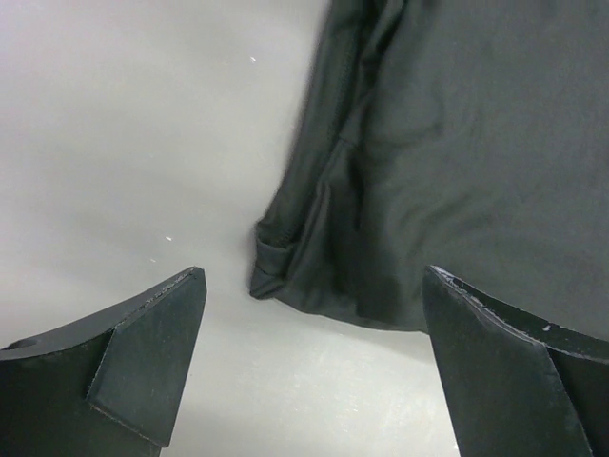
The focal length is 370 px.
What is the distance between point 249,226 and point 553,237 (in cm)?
17.2

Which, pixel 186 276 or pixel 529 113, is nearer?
pixel 186 276

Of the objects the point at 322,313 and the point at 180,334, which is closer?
the point at 180,334

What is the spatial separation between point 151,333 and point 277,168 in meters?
0.129

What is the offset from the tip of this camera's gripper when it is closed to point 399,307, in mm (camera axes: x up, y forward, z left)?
(-19, 32, -43)

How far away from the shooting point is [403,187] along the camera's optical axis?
194mm

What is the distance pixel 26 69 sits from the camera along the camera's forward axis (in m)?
0.187

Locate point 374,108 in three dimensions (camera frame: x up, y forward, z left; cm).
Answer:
(6.4, 19.5, -3.4)

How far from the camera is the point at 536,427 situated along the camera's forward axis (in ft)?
0.239

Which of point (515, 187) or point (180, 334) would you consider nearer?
point (180, 334)

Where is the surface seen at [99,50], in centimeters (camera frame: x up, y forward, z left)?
(9.4, 19.3, 11.0)

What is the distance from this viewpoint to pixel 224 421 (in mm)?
211

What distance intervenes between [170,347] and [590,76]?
0.836 ft

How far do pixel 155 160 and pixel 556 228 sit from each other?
0.226m

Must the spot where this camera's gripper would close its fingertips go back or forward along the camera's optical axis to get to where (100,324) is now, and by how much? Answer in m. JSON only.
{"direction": "back", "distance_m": 0.060}

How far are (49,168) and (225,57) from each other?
0.110 m

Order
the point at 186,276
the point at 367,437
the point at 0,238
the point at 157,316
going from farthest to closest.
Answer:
1. the point at 367,437
2. the point at 0,238
3. the point at 186,276
4. the point at 157,316

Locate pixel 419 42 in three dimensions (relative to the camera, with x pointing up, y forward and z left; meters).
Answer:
(0.095, 0.188, -0.056)

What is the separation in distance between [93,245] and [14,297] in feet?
0.152

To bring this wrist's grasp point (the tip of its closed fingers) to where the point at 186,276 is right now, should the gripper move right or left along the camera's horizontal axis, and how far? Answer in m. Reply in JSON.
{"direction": "left", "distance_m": 0.045}

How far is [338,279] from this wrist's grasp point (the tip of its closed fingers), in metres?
0.058

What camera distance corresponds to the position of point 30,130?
0.189m

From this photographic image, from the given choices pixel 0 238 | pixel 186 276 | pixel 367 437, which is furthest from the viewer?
pixel 367 437

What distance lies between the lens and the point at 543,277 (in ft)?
0.679

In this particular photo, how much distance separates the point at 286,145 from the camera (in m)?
0.213

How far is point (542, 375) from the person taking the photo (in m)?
0.070

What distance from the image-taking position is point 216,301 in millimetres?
208
